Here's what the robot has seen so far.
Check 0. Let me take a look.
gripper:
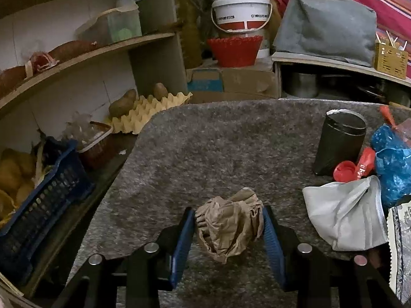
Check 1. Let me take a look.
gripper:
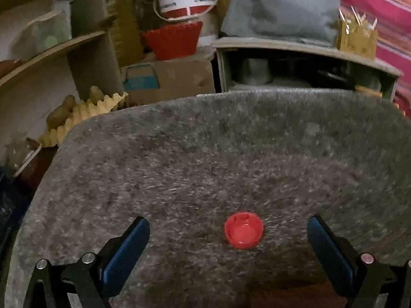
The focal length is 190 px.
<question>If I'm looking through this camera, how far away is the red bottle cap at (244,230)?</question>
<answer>Around 14.3 centimetres</answer>
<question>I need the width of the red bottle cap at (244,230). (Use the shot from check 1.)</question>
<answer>Around 3.1 centimetres</answer>
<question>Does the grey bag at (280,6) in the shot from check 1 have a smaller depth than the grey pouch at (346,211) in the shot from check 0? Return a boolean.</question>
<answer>False</answer>
